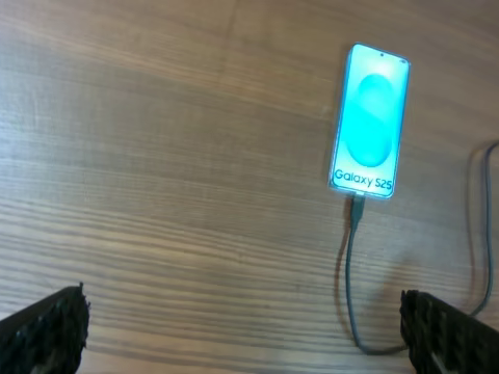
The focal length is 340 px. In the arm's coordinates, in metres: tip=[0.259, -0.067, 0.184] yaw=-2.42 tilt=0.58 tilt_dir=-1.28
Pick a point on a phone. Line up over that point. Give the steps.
Phone: at (365, 157)
Where the gripper would land: (186, 241)
Offset right in the image ≈ 0.169 m
Offset up in the image ≈ 0.082 m
Image right, in the arm's axes = (cos(yaw), sin(yaw)) = (cos(-2.42), sin(-2.42)) = (-0.751, -0.661)
Image up, in the arm's axes = (-sin(yaw), cos(yaw)) = (0.661, -0.751)
Move = offset right · image right + offset up · image up = 0.169 · (-0.751, -0.661) + 0.082 · (0.661, -0.751) = (-0.073, -0.173) m
Goal = tip + move = (0.259, -0.067) + (-0.073, -0.173) = (0.186, -0.240) m
Distance to move = √((-0.073)² + (-0.173)²) = 0.188 m
Lined up before the move (within 0.02 m)? 0.188 ≥ 0.02, so no
